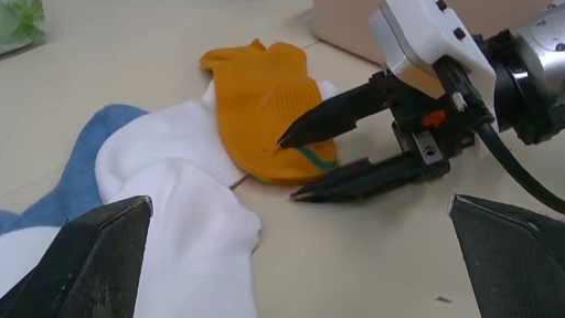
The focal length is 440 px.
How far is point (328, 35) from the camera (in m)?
0.439
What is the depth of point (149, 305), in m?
0.200
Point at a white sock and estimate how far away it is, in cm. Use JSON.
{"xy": [194, 289], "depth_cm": 20.9}
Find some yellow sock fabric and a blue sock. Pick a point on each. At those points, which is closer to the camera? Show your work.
Yellow sock fabric: at (266, 89), depth ~ 33.5 cm
Blue sock: at (75, 195), depth ~ 24.9 cm
Compare the depths: 24.9 < 33.5
Closer: blue sock
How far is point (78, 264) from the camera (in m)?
0.066
